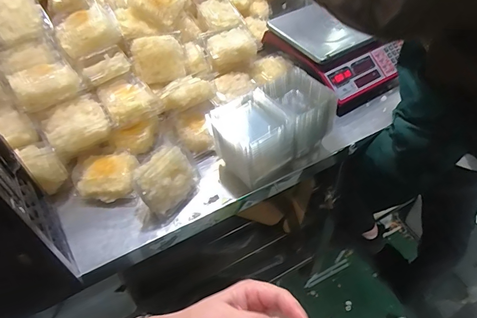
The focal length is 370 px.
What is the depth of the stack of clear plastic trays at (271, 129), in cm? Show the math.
Edge pixels: (219, 157), (335, 95)
Physical size ≈ 27.3 cm
Apparent size = sqrt((335 - 219)^2 + (157 - 95)^2) = 132 px
Distance = focal length * physical size / apparent size = 370 * 27.3 / 132 = 76.5 cm
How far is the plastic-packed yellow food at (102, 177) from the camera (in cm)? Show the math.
Edge pixels: (73, 176), (133, 176)
Physical size ≈ 11.9 cm
Apparent size = 133 - 73 = 60 px
Distance = focal length * physical size / apparent size = 370 * 11.9 / 60 = 73.4 cm
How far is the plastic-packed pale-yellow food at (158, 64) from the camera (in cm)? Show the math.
Edge pixels: (131, 59), (185, 59)
Physical size ≈ 12.2 cm
Apparent size = 185 - 131 = 54 px
Distance = focal length * physical size / apparent size = 370 * 12.2 / 54 = 83.6 cm
